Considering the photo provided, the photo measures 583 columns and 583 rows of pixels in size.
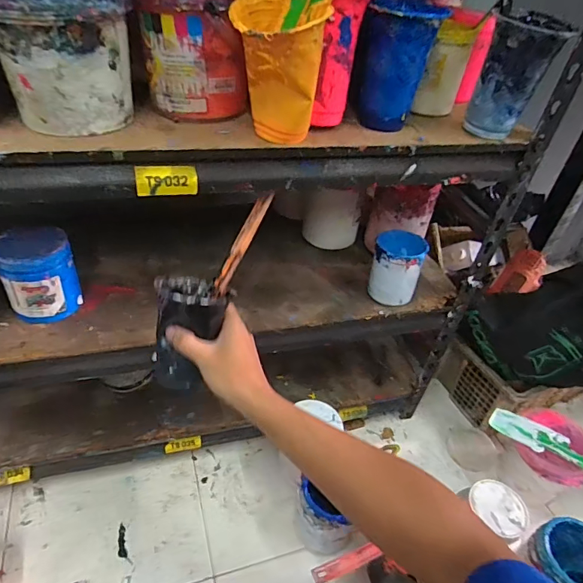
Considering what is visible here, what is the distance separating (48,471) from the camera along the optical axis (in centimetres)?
70.9

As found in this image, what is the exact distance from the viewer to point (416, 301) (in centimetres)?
70.4

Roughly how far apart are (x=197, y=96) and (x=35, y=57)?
0.482 ft

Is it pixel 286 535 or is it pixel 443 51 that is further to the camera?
pixel 286 535

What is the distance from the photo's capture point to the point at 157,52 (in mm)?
435

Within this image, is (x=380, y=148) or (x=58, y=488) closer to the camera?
(x=380, y=148)

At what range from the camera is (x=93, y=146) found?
1.327ft

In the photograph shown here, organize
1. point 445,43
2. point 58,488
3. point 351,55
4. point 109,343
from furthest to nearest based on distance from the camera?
point 58,488 → point 109,343 → point 445,43 → point 351,55

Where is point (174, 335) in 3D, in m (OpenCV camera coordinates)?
(-0.128, 0.048, 0.473)

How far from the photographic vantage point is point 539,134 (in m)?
0.529

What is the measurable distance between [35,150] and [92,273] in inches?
13.42

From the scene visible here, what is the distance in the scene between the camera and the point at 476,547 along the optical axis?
14.07 inches

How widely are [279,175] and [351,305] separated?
280mm

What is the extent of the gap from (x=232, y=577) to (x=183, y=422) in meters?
0.254

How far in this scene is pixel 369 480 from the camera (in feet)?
1.325

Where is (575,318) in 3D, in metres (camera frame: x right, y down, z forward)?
(0.476, 0.046, 0.741)

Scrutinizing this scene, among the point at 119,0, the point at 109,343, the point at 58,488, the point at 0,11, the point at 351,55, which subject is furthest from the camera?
the point at 58,488

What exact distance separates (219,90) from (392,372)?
663 millimetres

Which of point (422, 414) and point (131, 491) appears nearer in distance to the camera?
point (131, 491)

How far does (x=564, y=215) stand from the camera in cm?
109.6

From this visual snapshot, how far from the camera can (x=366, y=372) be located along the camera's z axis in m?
0.867

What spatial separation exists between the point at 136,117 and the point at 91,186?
4.12 inches

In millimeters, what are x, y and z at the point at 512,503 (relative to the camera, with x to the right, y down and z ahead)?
(316, 303, 624)
